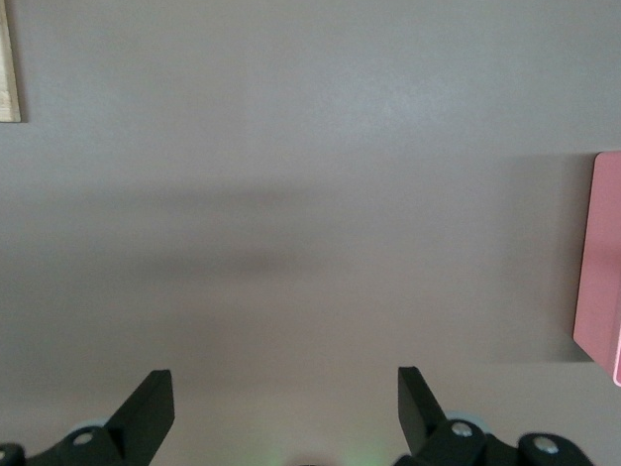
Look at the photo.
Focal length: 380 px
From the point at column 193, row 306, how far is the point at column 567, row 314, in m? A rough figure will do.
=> Around 0.59 m.
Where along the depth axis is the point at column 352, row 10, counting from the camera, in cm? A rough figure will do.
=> Around 50 cm.
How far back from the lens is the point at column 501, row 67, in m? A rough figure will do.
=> Around 0.52 m.
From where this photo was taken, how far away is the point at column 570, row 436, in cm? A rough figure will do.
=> Around 64 cm.
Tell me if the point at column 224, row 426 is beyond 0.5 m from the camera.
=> Yep.
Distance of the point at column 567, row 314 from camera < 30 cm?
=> Nope.
